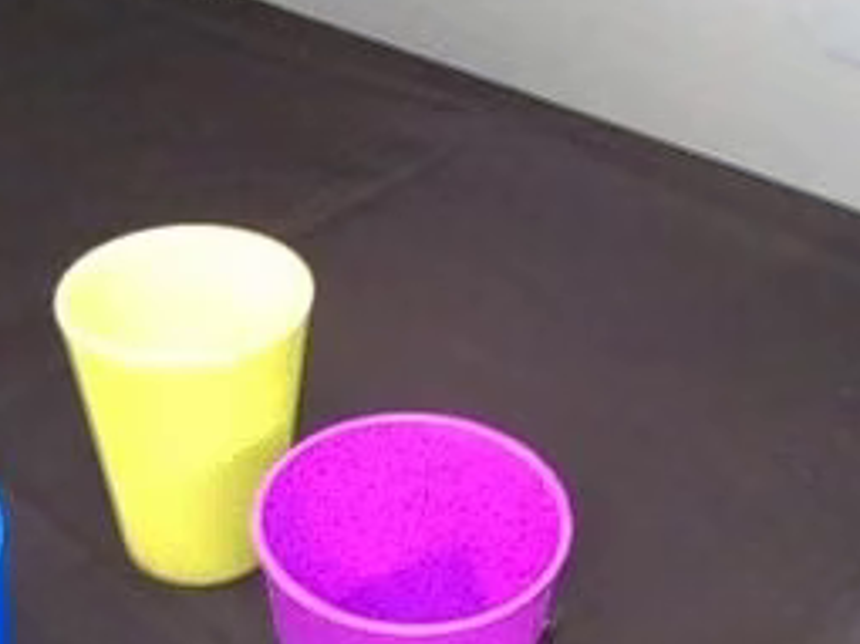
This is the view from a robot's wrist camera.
Input: Not the length, the width: how wide is the yellow-green cup located at (187,315)? In cm, please.
Output: around 5.2cm
Input: Work out which of the yellow-green cup located at (187,315) and the purple cup located at (413,534) is closer to the camera.
Output: the purple cup
Input: How big is the yellow-green cup located at (187,315) along its longest side? In cm, please.
Output: around 9.6cm
Input: Let me check the distance from the yellow-green cup located at (187,315) to the purple cup located at (413,534). In cm, please.
Output: around 9.9cm
